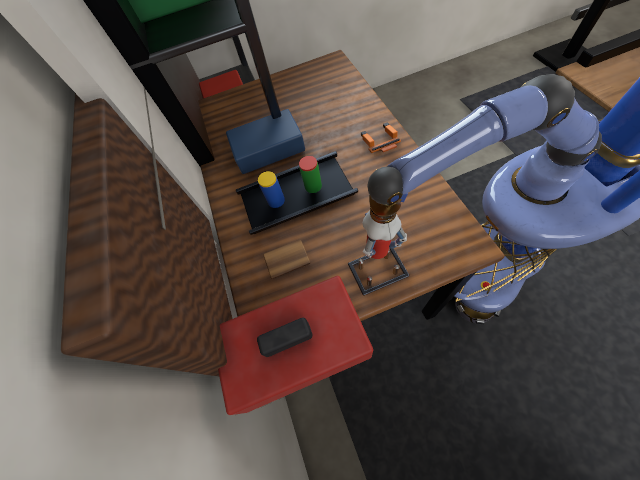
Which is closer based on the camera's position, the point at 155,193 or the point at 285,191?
the point at 155,193

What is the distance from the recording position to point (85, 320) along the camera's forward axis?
404 mm

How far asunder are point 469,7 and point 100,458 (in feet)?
10.530

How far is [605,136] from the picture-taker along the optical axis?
0.866m

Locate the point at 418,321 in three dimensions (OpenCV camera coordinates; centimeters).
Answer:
(54.5, 45.1, 163.7)

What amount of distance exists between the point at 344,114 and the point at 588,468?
1.858 m

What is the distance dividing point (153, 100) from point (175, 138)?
0.432 ft

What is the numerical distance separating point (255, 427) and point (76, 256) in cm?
82.9

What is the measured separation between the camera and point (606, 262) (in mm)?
1661

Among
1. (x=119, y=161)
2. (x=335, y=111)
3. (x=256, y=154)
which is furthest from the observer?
(x=335, y=111)

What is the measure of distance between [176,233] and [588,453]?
6.200ft

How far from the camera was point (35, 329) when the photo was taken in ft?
1.295

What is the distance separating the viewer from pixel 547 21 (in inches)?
106.45

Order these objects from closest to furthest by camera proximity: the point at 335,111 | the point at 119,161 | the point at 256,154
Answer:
1. the point at 119,161
2. the point at 256,154
3. the point at 335,111

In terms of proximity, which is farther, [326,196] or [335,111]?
[335,111]

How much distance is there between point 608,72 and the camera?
2.274m

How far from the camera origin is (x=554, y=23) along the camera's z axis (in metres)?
2.709

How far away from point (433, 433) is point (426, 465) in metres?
0.133

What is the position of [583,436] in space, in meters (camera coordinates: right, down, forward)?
(1.179, 0.879, 1.323)

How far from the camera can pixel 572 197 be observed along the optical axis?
0.898 metres

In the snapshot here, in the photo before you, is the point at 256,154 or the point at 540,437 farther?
the point at 540,437

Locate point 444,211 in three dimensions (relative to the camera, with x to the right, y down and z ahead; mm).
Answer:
(427, -98, 1015)

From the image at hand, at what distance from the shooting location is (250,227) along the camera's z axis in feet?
3.548
